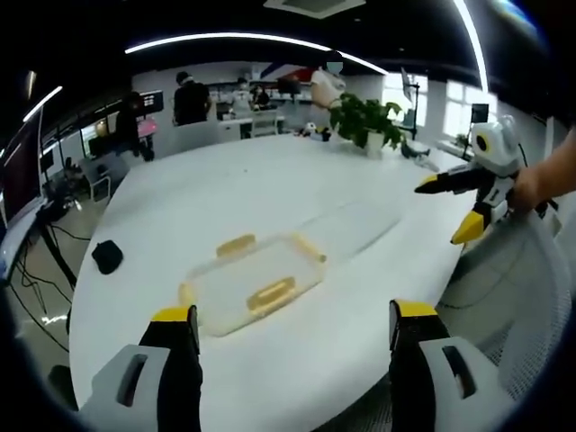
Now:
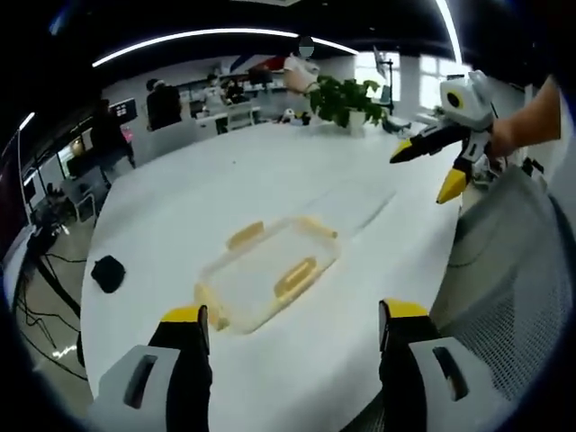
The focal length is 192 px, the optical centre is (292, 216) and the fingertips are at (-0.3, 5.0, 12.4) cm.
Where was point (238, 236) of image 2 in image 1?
[229, 245]
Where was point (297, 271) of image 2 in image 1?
[272, 289]
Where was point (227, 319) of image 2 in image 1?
[201, 320]
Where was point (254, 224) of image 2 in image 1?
[245, 236]
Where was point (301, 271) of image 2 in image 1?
[277, 290]
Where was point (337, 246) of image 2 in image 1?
[323, 270]
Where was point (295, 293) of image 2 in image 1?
[269, 309]
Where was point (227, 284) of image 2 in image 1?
[209, 289]
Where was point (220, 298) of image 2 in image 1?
[198, 300]
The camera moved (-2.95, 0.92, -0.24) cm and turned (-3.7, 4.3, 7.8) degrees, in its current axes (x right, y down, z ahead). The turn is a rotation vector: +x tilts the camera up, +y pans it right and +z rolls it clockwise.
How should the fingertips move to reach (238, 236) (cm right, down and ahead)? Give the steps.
In image 1: (229, 245)
Lens distortion: too large to triangulate
Estimated depth ≈ 24.3 cm
Right of the camera ≈ -7.0 cm
Down from the camera ≈ 2.5 cm
From the fingertips = (right, down, depth) - fingertips = (-7.0, 2.5, 24.3) - (-0.3, 5.0, 12.4) = (-6.7, -2.5, 11.9) cm
Between the fingers? no
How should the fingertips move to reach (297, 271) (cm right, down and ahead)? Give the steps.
In image 1: (272, 289)
Lens distortion: small
With the camera's turn undone = (272, 289) rotated by (3.7, -4.3, -7.8) degrees = (267, 279)
Disparity in x = 267 - 297 = -30 px
Pixels from centre = 267 - 292 = -25 px
Depth = (focal length × move right - pixels from centre × move ahead) / disparity = (192 × (-2.95) - (-25) × (-0.24)) / (-30) = (-566.4 - 6) / (-30) = -572.4 / (-30) = 19.1 cm
Right of the camera = (x - centre x) × depth / focal length = (297 - 292) × 19.1 / 192 = 0.5 cm
Down from the camera = (y - centre y) × depth / focal length = (271 - 216) × 19.1 / 192 = 5.5 cm
From the fingertips = (right, down, depth) - fingertips = (0.5, 5.5, 19.1) - (-0.3, 5.0, 12.4) = (0.8, 0.5, 6.7) cm
Between the fingers? no
